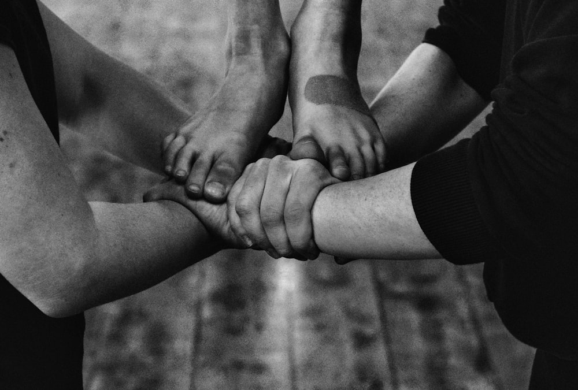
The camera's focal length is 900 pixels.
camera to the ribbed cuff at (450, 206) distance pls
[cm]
Around 84.1 cm
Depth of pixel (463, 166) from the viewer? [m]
Around 0.851 m
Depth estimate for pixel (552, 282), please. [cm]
Around 89.5 cm
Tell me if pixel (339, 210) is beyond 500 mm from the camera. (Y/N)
Y
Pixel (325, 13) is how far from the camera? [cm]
Around 117.6 cm
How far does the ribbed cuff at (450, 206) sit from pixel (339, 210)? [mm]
Around 142 mm
